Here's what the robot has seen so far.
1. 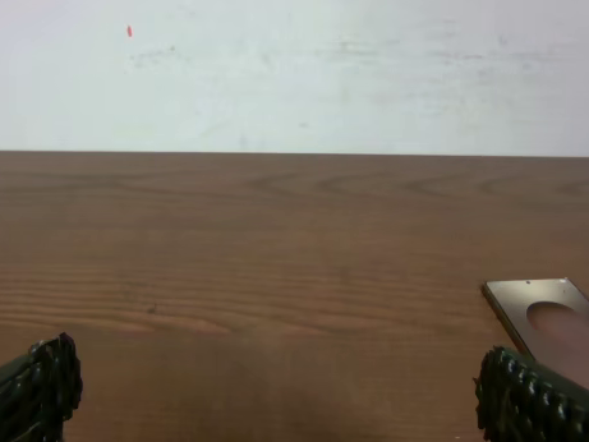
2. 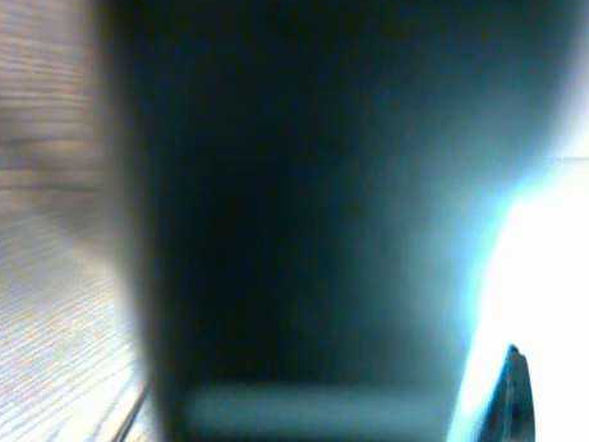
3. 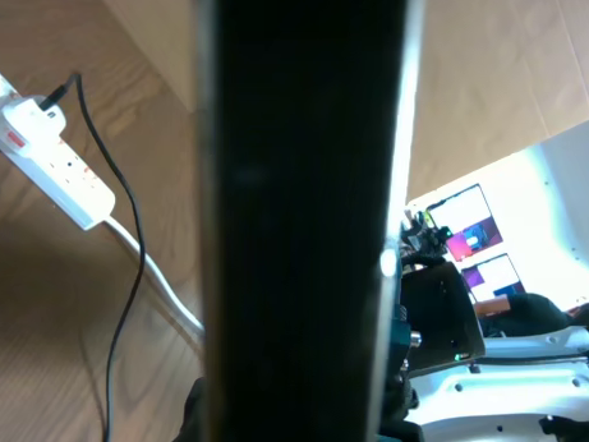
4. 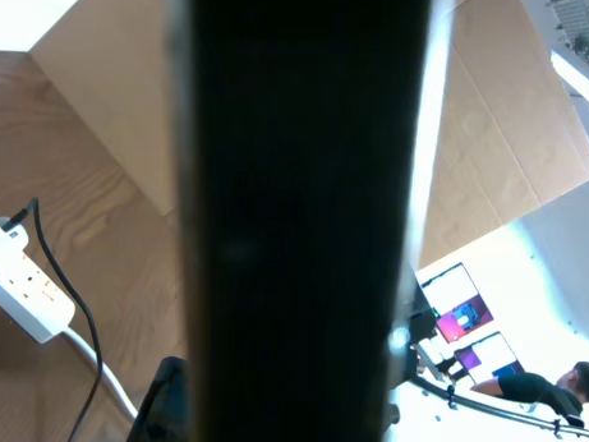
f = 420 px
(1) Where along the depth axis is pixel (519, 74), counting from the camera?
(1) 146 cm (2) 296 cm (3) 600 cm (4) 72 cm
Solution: (4) 72 cm
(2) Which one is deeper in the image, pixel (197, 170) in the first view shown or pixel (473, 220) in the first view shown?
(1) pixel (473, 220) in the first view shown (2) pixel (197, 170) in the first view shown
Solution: (2) pixel (197, 170) in the first view shown
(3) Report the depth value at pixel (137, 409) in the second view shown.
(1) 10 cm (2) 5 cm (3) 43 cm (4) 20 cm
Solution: (3) 43 cm
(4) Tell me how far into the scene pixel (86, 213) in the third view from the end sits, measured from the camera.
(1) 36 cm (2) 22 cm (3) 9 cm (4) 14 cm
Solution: (1) 36 cm
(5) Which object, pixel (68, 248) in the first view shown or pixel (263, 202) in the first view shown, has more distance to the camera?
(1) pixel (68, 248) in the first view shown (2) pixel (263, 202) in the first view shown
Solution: (2) pixel (263, 202) in the first view shown
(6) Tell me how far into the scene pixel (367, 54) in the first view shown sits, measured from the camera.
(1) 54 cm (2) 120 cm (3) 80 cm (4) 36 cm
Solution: (1) 54 cm
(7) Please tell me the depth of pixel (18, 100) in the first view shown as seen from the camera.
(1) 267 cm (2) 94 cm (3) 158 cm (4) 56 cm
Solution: (4) 56 cm
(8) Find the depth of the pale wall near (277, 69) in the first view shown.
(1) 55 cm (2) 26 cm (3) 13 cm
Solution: (1) 55 cm
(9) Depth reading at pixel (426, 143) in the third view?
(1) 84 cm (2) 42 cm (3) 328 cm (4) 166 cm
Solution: (1) 84 cm
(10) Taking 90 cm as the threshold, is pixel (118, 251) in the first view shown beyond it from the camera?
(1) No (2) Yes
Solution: (1) No
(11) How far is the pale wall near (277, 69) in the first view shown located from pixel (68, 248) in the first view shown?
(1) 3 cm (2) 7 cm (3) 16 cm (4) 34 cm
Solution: (4) 34 cm
